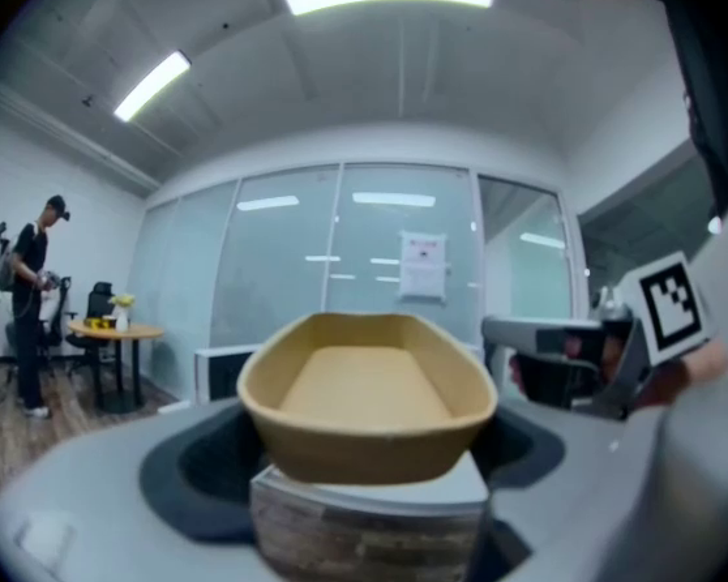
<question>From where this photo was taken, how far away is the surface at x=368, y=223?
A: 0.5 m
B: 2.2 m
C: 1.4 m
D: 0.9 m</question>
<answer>C</answer>
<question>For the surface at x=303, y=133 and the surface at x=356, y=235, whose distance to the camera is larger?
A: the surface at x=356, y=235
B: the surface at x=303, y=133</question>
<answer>B</answer>
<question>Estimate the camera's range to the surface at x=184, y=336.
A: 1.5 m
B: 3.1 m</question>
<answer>A</answer>
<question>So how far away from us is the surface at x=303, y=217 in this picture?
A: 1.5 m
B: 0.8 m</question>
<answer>A</answer>
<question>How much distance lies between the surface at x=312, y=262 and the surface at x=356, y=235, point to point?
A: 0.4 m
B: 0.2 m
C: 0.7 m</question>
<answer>A</answer>
